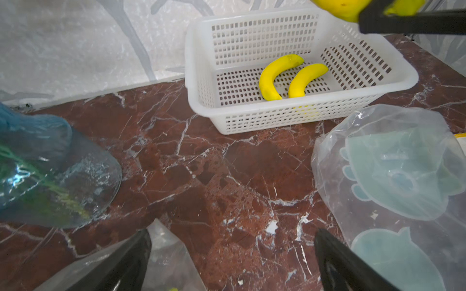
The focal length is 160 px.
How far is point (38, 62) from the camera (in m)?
0.352
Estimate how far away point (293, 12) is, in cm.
36.3
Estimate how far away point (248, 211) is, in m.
0.257
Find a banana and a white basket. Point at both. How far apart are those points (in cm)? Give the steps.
Banana: pixel (288, 62), depth ≈ 39.0 cm
White basket: pixel (232, 44), depth ≈ 39.0 cm
Gap in the image plane ≈ 14.1 cm
Depth gap = 39.0 − 39.0 = 0.0 cm
Straight-line distance = √(gap in the image plane² + depth gap²) = √(14.1² + 0.0²) = 14.1 cm
